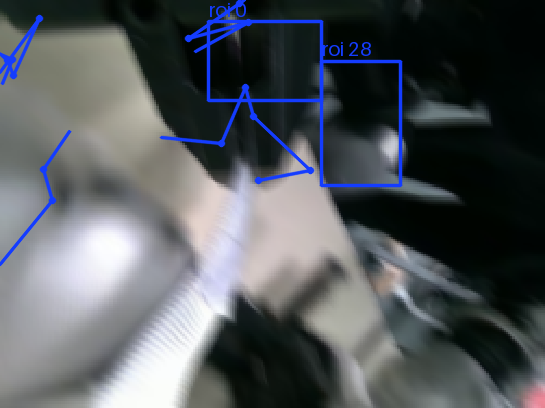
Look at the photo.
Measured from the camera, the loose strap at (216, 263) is 7.6 cm away.
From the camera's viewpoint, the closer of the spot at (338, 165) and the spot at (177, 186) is the spot at (177, 186).
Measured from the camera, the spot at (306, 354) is 14.2 cm away.
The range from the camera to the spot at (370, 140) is 37.4 cm.
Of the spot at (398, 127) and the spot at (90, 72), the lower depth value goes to the spot at (90, 72).
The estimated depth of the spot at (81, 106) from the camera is 11.9 cm.
